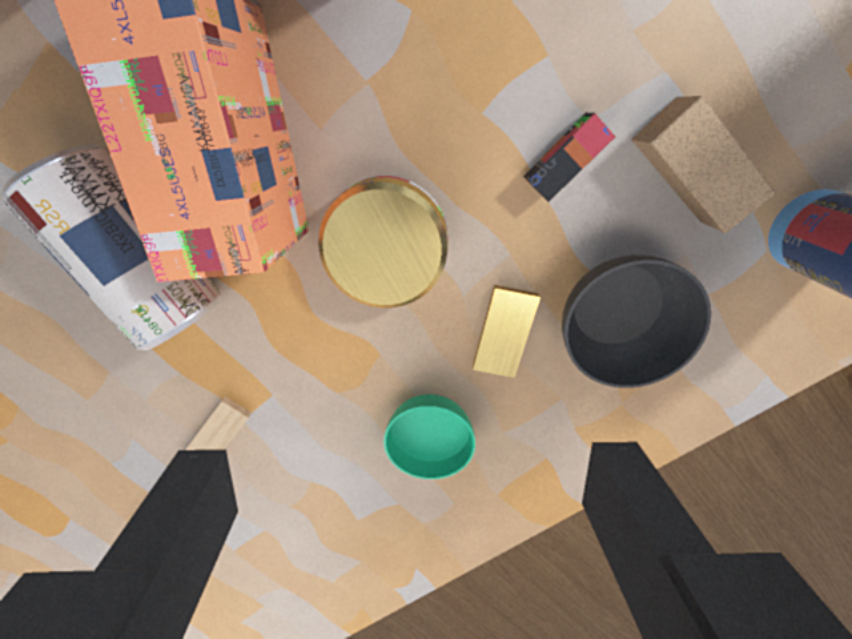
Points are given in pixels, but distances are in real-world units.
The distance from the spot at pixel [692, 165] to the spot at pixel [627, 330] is 125 millimeters.
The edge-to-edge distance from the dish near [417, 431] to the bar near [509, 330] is 35 millimeters.
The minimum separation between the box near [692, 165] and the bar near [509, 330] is 111 millimeters.
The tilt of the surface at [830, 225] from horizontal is 90 degrees.
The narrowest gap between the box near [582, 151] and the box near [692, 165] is 17 millimeters.
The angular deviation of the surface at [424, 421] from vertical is 90 degrees.
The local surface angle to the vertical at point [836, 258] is 0 degrees.
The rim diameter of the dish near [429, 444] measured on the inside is 71 millimeters.
